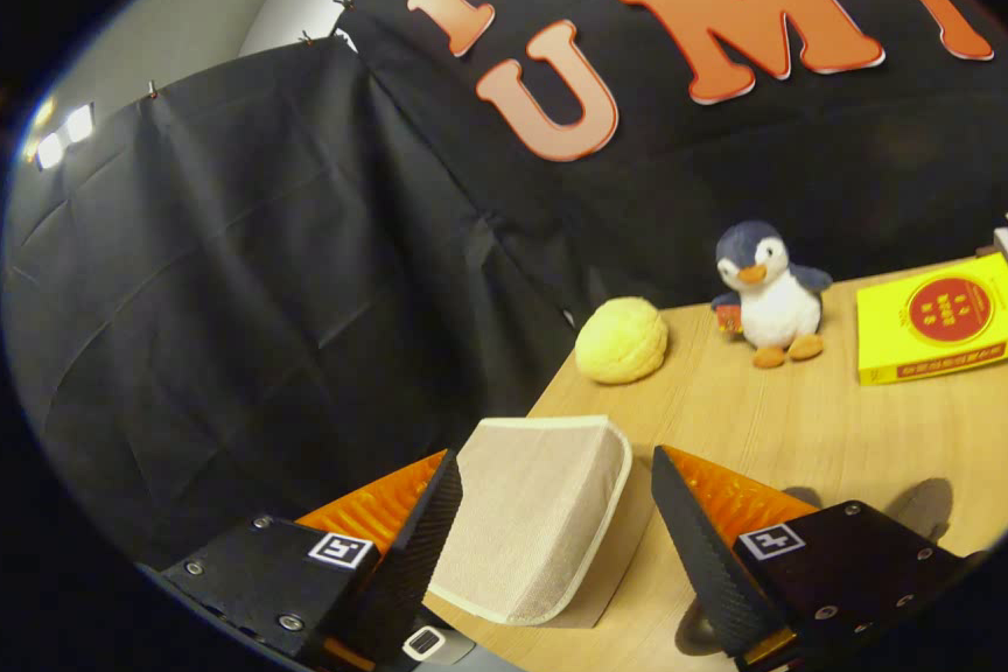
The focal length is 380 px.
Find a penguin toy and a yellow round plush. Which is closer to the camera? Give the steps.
Penguin toy: at (774, 287), depth ~ 44.2 cm
Yellow round plush: at (623, 334), depth ~ 61.4 cm
Compare the depths: 44.2 < 61.4
Closer to the camera: penguin toy
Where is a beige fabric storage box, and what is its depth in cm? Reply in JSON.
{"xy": [572, 512], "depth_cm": 27.9}
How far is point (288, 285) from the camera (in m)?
0.728
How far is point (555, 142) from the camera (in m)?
0.828
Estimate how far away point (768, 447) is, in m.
0.374
